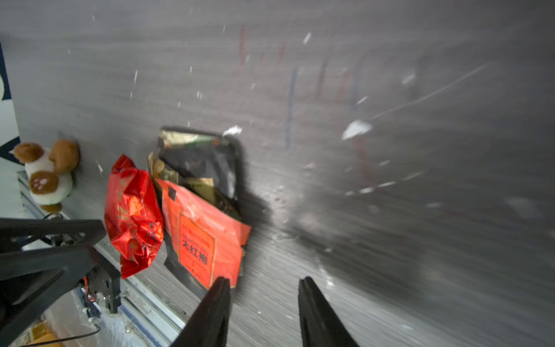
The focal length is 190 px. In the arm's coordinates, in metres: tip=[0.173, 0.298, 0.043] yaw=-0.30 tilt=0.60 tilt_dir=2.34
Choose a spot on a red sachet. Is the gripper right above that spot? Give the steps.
Red sachet: pixel (133, 221)
Spot straight below the gripper: (297, 252)
Error right in the picture: about -0.121 m
Error up in the picture: about 0.005 m
Picture right, in the arm's axes = (cos(yaw), sin(yaw)) = (cos(-0.30), sin(-0.30)) = (0.955, -0.296)
Picture up, in the arm's axes = (-sin(yaw), cos(yaw)) = (0.296, 0.955)
Move = error right * picture right + error up * picture up = -0.121 * (0.955, -0.296) + 0.005 * (0.296, 0.955) = (-0.114, 0.041) m
Goal = tip + move = (0.173, 0.298) + (-0.114, 0.041) = (0.059, 0.339) m
Distance to move = sqrt((-0.114)^2 + 0.041^2) = 0.121 m
Lined up (within 0.02 m)? 0.121 >= 0.02, so no
